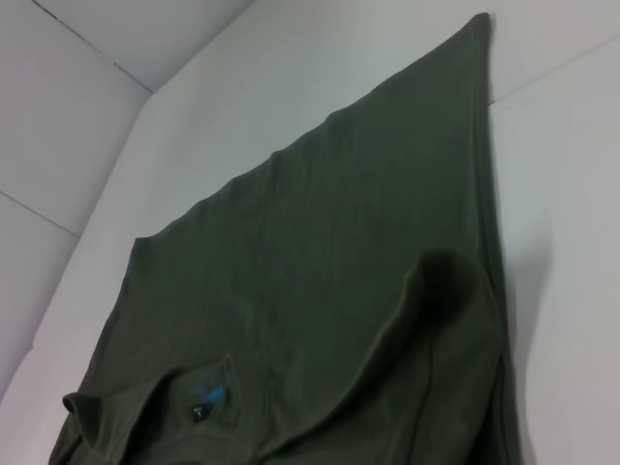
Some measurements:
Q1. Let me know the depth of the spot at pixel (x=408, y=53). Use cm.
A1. About 53 cm

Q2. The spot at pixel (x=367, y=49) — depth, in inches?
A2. About 24 in

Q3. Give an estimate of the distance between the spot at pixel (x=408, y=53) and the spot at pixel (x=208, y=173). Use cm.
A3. About 32 cm

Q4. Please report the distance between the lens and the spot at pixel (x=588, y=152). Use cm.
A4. About 32 cm

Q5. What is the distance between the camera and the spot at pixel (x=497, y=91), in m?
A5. About 0.41 m

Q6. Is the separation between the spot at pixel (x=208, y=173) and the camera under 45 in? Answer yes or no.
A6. Yes

